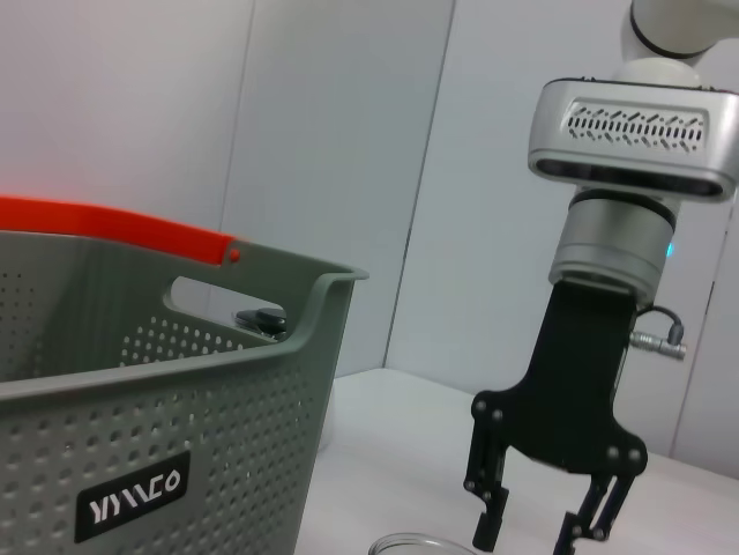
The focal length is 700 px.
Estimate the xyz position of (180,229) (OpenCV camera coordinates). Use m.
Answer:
(-0.133, -0.039, 0.519)

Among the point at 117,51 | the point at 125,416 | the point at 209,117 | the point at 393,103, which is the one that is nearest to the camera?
the point at 125,416

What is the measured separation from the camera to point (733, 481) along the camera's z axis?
81.3cm

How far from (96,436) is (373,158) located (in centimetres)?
65.8

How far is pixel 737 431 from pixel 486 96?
522 mm

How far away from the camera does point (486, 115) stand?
95.5cm

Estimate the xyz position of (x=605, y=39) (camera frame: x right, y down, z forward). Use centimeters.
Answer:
(30.4, -30.2, 88.6)

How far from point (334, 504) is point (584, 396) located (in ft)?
0.798

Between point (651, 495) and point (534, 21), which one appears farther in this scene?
point (534, 21)

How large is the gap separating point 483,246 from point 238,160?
413 mm

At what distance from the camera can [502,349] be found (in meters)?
0.961

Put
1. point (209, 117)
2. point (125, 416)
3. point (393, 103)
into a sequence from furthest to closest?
point (393, 103), point (209, 117), point (125, 416)

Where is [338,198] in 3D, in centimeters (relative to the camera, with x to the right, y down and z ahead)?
(-2.8, -9.9, 83.3)

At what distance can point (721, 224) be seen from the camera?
0.843 metres

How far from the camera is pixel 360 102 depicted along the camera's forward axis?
82.6cm

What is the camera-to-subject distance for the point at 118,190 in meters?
0.567

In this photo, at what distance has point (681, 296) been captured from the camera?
2.835 ft

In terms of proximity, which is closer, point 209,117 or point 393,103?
point 209,117

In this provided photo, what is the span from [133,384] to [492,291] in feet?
2.430

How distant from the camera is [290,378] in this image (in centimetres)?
37.5

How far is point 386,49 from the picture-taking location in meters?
0.845

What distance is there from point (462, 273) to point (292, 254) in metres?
0.543

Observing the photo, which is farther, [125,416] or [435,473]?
[435,473]
